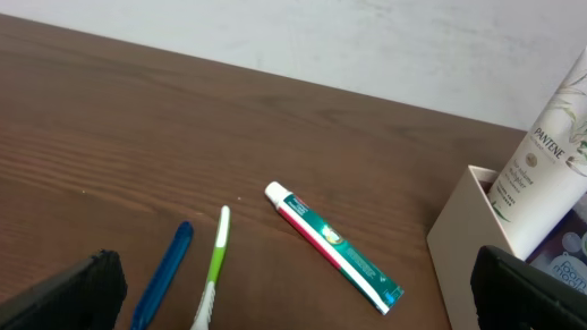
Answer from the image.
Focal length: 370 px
If you want to line up with the toothpaste tube @ (375, 285), is it a left or a right move? Format: JSON Answer: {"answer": "right"}
In the gripper frame, how far must I translate up or down so I'm aligned with the toothpaste tube @ (375, 285)? [centimeters] Roughly is fine. Format: JSON Count down as positive. Answer: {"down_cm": 16}
How far are you from the white cap @ (275, 192)? Measure from the fingertips. [centimeters] Roughly is fine. Format: JSON Answer: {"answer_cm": 25}
If we only count the gripper's forward direction, how far is the toothpaste tube @ (375, 285) from the fingertips? [centimeters] Roughly is fine. Format: JSON Answer: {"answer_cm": 14}
